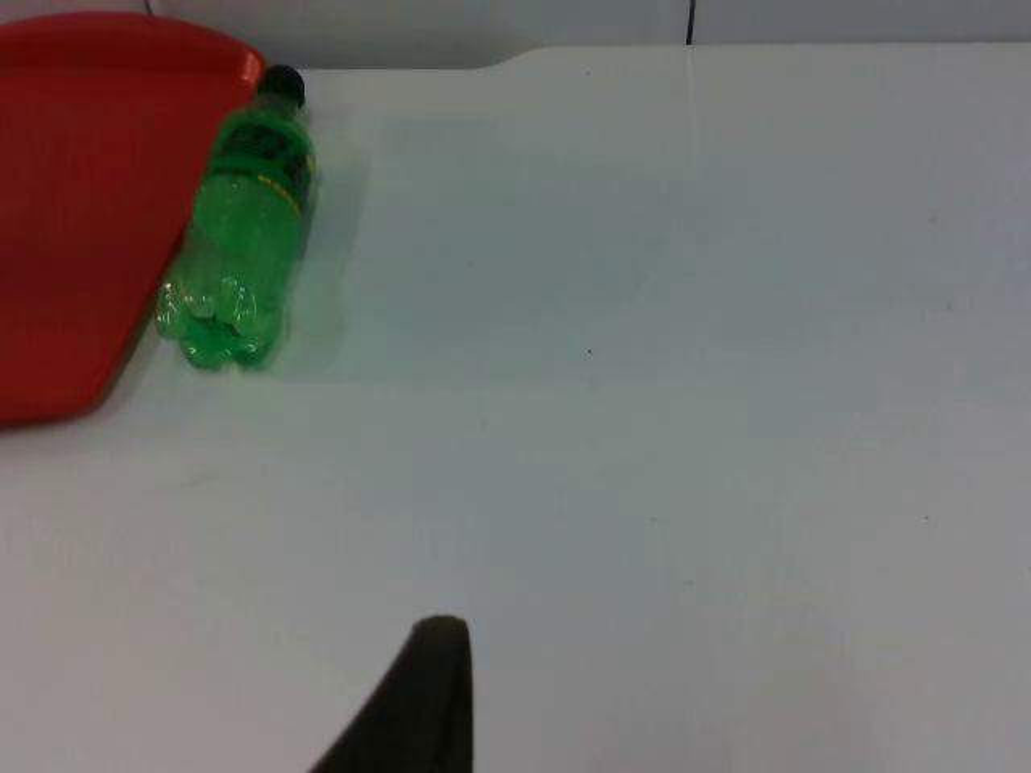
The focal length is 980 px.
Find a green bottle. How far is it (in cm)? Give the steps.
Location: (227, 282)
Opposite edges: (194, 207), (301, 230)
Apparent size = √((301 − 194)² + (230 − 207)²) = 109 px
True size ≈ 5.9 cm
Depth = focal length × true size ÷ apparent size = 980 × 5.9 ÷ 109 = 53.0 cm
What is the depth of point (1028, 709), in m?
0.397
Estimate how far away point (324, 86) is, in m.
0.715
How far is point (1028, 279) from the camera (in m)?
0.560
